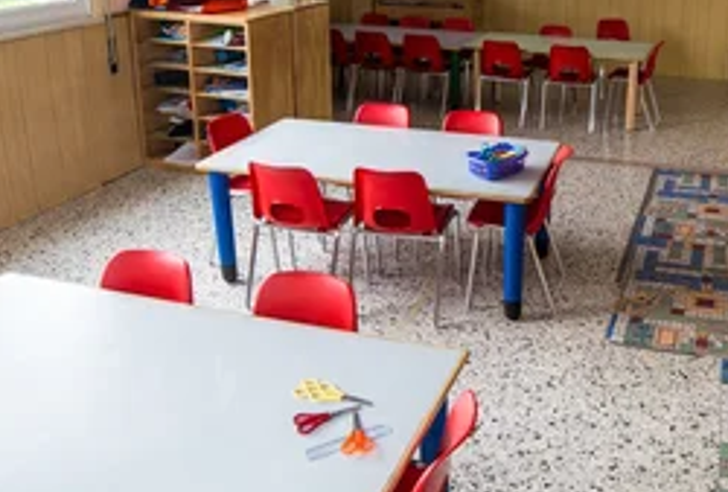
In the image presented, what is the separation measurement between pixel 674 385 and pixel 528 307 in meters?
0.86

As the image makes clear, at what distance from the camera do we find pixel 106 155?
5582mm

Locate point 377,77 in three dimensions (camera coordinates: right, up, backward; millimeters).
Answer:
(156, 1663, -7895)

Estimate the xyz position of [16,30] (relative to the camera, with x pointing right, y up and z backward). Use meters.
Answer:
(-1.84, 1.21, -4.79)

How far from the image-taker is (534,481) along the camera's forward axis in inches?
108

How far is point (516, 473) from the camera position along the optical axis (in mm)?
2777

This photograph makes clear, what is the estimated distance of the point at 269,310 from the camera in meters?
2.54

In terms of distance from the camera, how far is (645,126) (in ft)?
21.0

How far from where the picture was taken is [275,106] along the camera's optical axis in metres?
5.65

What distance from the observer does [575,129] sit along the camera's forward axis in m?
6.40

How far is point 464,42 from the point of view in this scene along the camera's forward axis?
6692 mm

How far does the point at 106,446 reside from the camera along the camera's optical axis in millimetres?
1951

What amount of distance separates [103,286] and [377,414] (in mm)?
1205

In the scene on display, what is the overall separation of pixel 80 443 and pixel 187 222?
9.99 ft

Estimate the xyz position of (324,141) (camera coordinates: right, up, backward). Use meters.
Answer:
(-0.17, 0.53, -4.09)

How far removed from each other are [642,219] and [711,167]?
1.16 m
